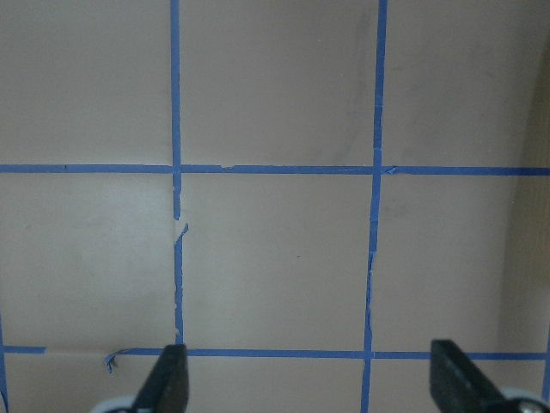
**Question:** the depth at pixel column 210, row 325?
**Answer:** Its depth is about 0.515 meters.

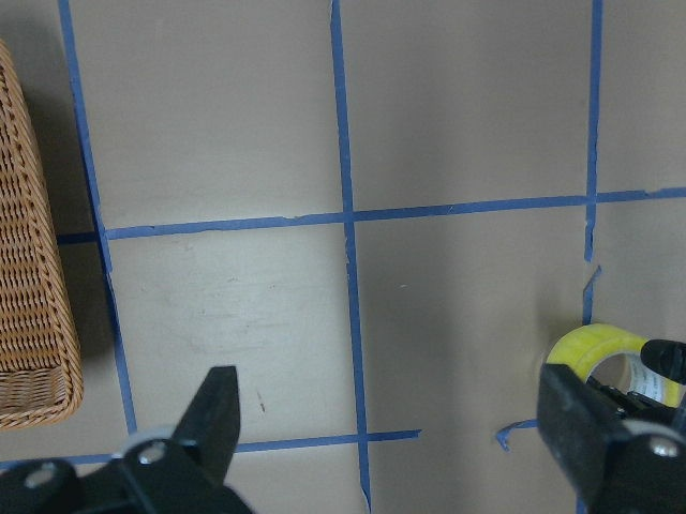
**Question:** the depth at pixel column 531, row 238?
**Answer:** Its depth is about 0.498 meters.

